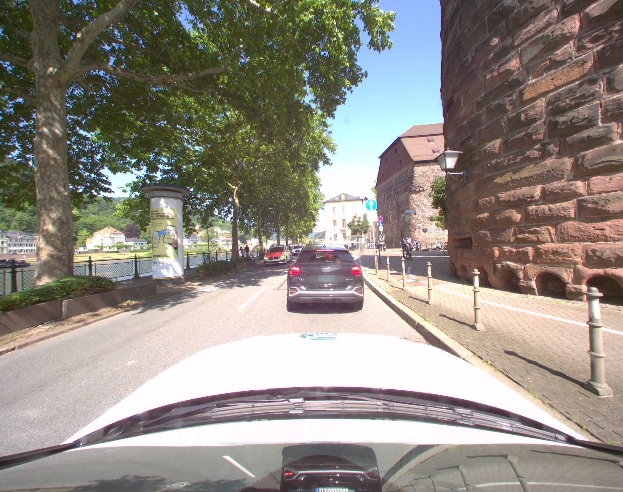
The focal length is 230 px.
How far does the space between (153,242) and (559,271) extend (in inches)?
510

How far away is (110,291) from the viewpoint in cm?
652

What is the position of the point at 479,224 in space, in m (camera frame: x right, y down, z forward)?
(4.33, -0.53, 6.15)

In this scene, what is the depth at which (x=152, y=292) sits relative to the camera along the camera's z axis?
8.16m

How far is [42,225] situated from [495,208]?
37.0 feet

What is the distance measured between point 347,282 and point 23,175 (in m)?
15.5

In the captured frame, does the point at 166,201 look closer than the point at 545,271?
No

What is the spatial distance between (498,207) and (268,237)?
46.1m

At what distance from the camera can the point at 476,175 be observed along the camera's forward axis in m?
6.20

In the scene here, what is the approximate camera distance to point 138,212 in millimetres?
18929

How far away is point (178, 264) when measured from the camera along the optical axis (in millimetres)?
10353

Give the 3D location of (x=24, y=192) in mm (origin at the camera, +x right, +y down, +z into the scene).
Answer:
(-13258, -2350, 10604)

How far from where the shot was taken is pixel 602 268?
13.9 ft

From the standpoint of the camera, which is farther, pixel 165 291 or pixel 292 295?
pixel 165 291

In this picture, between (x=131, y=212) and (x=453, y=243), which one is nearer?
(x=453, y=243)

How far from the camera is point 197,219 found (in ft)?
76.2

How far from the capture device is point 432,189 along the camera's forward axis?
19.6m

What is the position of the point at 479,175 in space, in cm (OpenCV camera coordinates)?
(428, -178, 611)

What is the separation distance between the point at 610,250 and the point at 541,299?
52.9 inches

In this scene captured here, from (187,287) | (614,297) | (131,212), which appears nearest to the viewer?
(614,297)

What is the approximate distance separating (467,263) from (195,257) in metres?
18.5

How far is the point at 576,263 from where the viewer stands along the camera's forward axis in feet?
14.7

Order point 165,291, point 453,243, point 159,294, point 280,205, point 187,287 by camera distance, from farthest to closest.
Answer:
point 280,205
point 187,287
point 165,291
point 159,294
point 453,243
